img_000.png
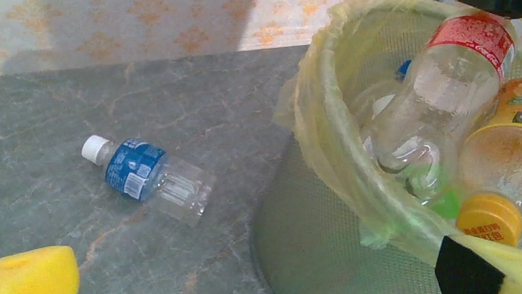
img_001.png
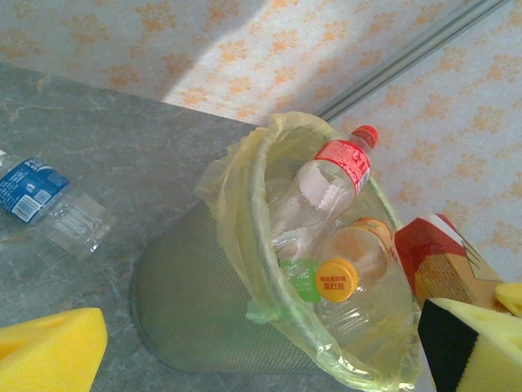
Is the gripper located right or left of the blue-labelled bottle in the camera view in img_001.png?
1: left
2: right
2
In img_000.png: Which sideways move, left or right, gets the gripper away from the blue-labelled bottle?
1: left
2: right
2
